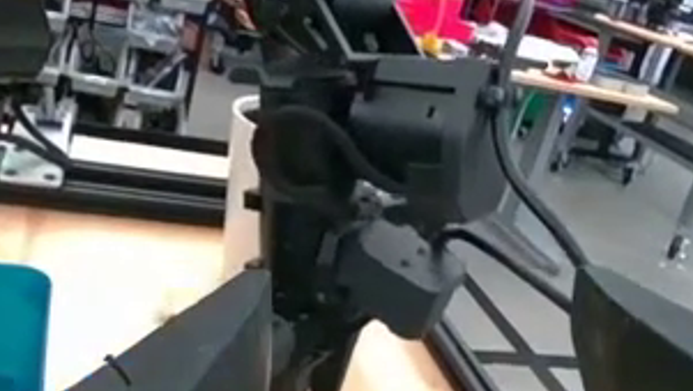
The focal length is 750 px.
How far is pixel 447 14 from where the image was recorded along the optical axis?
265.1cm

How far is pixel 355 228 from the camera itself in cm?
39.0

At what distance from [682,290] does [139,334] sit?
10.498ft

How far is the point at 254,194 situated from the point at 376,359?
19.0 cm

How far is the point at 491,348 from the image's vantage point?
2.36 metres

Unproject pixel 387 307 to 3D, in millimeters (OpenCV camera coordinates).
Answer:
(21, 57, 383)

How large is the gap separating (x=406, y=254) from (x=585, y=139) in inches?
178.29

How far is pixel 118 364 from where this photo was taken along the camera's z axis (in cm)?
7.5

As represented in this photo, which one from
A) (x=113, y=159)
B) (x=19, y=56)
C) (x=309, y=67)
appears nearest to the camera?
(x=309, y=67)

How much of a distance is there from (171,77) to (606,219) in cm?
254.7

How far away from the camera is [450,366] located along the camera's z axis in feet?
1.77

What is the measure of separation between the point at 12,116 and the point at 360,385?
0.38 metres

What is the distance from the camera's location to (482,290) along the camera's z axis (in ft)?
8.90

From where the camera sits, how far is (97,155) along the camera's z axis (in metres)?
0.72

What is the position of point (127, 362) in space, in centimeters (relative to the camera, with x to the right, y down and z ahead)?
(-2.2, 1.7, 7.5)

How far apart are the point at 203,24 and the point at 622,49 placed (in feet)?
8.81

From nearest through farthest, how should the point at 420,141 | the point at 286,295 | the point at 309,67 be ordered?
the point at 420,141, the point at 309,67, the point at 286,295

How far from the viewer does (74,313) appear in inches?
19.55

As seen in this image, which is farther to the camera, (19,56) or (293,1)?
(19,56)

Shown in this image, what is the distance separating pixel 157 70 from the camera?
87.16 inches

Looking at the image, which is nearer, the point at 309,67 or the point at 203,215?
the point at 309,67

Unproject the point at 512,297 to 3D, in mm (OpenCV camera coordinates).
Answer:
(610, 376, 2755)

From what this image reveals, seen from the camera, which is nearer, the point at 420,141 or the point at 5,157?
the point at 420,141
